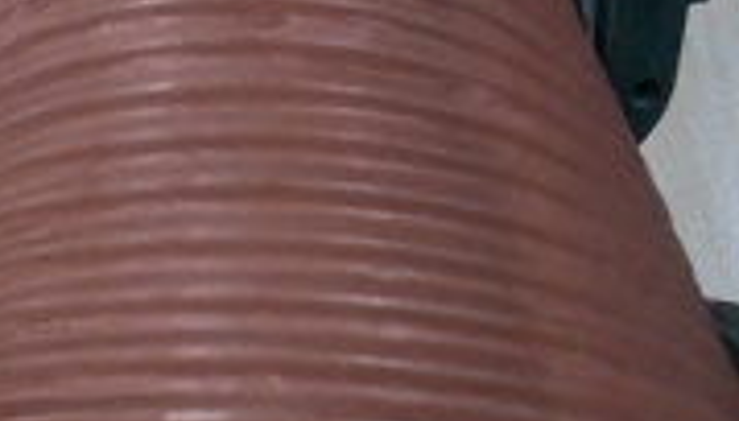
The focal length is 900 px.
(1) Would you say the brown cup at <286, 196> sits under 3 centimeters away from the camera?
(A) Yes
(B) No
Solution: (B)
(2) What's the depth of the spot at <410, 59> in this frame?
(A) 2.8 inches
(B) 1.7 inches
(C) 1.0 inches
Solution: (A)
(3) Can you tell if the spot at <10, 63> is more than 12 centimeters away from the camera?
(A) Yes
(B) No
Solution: (B)
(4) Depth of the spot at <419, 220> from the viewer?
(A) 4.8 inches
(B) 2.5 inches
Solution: (B)
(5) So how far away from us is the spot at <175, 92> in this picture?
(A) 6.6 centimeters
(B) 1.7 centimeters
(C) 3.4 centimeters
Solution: (A)
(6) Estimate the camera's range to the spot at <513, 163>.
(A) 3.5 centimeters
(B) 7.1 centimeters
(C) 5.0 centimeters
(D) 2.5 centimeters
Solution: (B)
